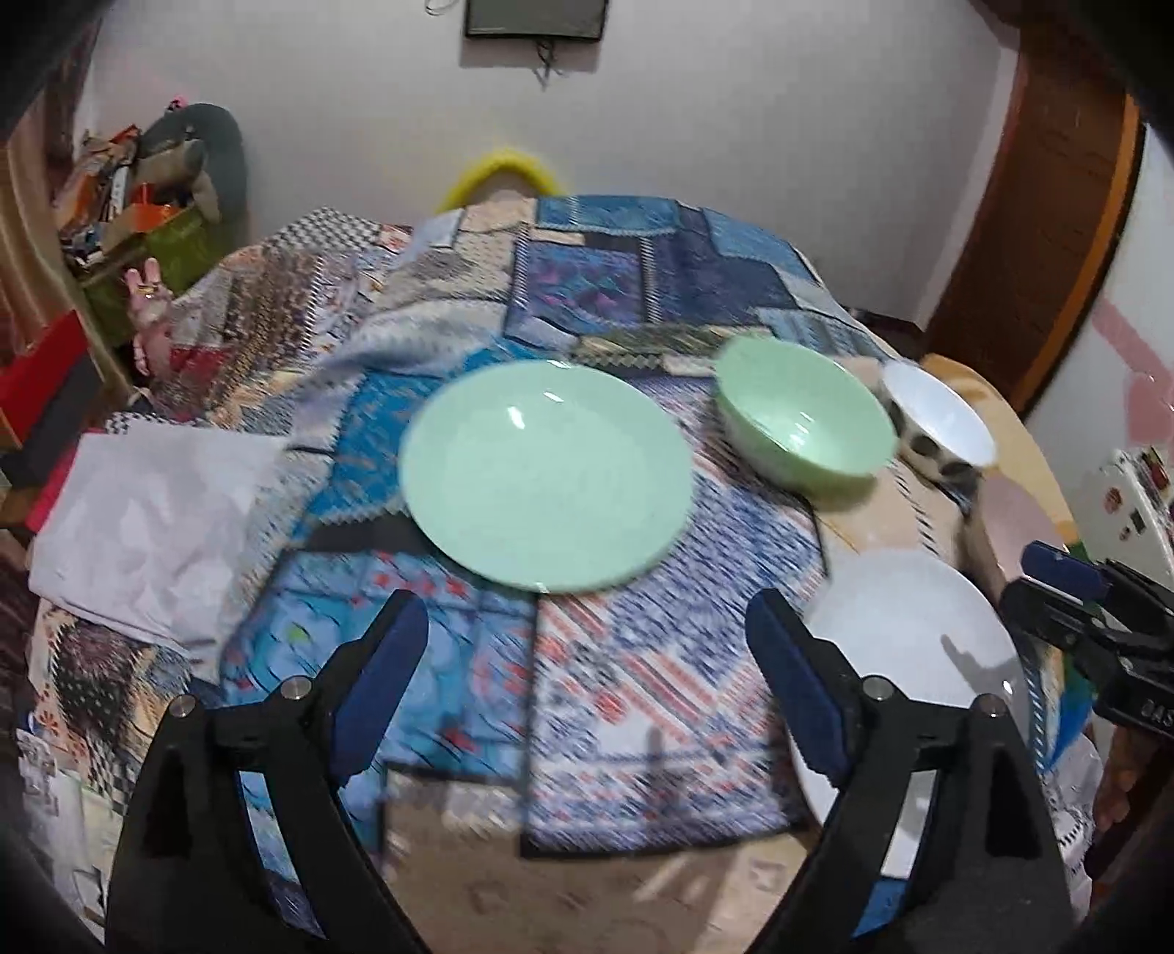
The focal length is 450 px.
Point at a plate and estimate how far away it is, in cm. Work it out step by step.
Pixel: (552, 478)
Opposite edges: (400, 477), (692, 477)
Size in the image = 692 − 400 = 292 px
True size ≈ 18.1 cm
Depth = focal length × true size ÷ size in the image = 450 × 18.1 ÷ 292 = 27.9 cm
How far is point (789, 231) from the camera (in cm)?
149.6
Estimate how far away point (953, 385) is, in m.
0.399
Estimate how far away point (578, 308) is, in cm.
52.0
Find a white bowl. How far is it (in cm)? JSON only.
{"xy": [910, 398], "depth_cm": 37.3}
